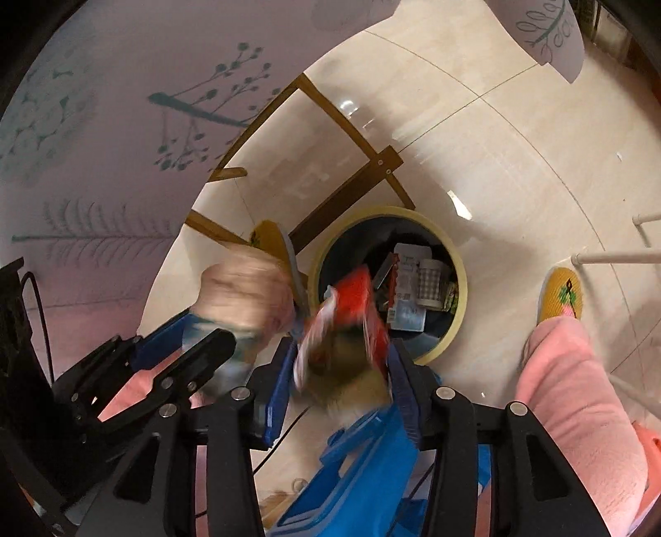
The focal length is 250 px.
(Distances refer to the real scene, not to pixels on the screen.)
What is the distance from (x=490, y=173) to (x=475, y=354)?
40.8 cm

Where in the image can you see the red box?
[351, 322]

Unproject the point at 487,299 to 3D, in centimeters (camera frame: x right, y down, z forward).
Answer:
(31.3, 4.0, 48.7)

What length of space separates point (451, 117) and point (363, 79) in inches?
12.76

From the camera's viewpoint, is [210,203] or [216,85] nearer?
[216,85]

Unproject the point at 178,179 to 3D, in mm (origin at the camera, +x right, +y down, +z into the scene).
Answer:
(-101, -63, 123)

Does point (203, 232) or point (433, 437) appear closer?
point (433, 437)

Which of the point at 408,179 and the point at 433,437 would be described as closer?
the point at 433,437

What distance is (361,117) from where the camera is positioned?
0.61 m

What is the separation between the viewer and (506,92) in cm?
40.9

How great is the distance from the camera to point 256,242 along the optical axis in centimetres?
55.4

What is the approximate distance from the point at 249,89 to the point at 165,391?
15.1 centimetres

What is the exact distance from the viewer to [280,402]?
0.264 ft

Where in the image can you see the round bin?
[454, 264]

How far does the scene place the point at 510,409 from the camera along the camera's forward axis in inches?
2.45

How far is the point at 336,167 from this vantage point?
27.42 inches

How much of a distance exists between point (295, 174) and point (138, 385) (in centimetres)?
78.0

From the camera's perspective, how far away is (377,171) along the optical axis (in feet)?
1.77

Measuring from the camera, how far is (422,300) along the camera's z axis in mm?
431
